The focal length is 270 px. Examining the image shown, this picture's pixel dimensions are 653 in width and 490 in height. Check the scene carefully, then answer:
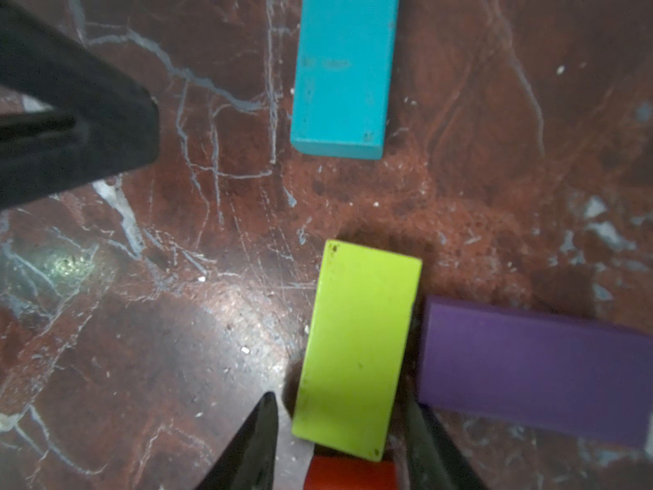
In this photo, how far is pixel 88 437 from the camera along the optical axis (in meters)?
0.121

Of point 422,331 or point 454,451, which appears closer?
point 454,451

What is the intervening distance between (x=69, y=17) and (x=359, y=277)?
0.155 meters

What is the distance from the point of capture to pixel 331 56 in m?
0.083

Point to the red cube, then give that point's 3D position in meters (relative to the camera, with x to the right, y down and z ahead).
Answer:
[350, 473], at (0.008, 0.071, 0.092)

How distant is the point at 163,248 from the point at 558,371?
139 mm

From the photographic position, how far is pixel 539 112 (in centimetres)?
8.6

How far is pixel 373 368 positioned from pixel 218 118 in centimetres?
10.0

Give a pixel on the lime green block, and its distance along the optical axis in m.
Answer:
(358, 339), 0.084 m

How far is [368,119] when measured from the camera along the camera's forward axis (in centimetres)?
8.1

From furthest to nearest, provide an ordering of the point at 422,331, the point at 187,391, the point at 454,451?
the point at 187,391 → the point at 422,331 → the point at 454,451

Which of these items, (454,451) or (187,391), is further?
(187,391)

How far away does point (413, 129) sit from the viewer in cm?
9.3

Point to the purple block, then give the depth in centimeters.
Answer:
(536, 369), 7.5 centimeters

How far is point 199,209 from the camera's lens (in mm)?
109

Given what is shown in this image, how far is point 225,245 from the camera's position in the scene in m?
0.107

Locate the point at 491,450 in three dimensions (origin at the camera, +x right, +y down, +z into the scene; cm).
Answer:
(5.6, 6.5, 9.1)

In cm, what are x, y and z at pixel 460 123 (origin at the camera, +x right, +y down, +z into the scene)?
(4.5, -3.8, 9.1)

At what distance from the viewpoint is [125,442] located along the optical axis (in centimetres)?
11.8
